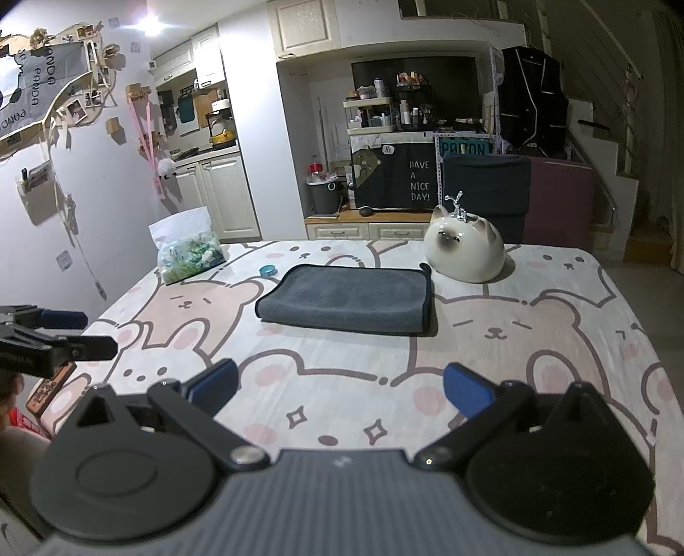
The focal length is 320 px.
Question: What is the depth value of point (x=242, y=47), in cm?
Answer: 172.8 cm.

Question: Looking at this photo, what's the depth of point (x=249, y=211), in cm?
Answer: 257.6 cm.

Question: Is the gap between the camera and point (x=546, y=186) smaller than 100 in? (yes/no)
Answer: Yes.

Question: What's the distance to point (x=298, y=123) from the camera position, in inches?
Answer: 86.3 in.

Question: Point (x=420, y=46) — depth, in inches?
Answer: 64.0 in.

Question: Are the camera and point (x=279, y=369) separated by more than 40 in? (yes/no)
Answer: No.

